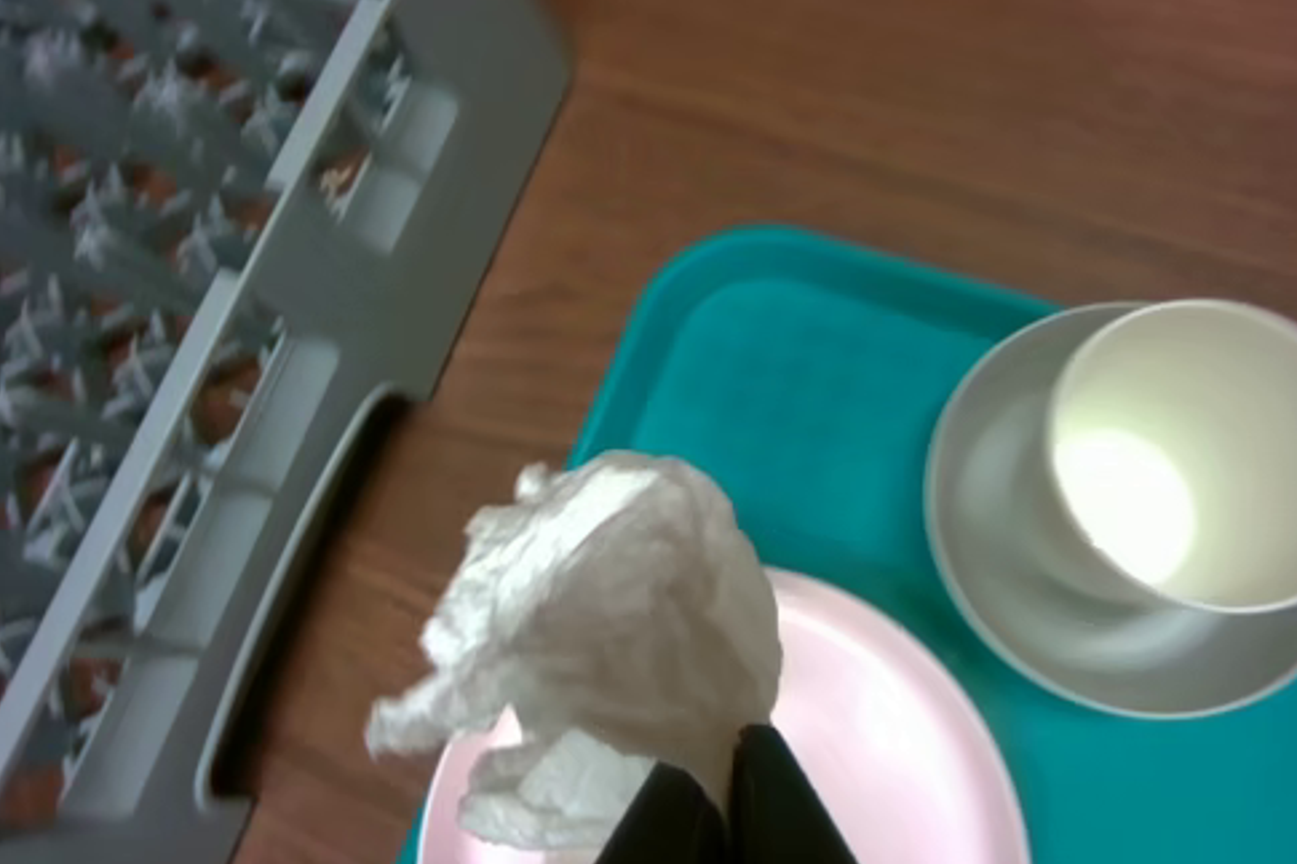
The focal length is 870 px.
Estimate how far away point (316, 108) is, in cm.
24.7
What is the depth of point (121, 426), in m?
0.328
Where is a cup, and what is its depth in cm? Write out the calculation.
Position in the image: (1210, 472)
Endpoints: (1194, 608), (1226, 302)
Span in pixels = √((1226 - 1194)² + (608 - 302)²) = 308 px
Physical span ≈ 7.4 cm
Depth = focal length · physical span / span in pixels = 870 · 7.4 / 308 = 20.9 cm
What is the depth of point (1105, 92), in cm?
33.2
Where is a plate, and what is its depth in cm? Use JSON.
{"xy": [878, 720], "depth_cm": 27.4}
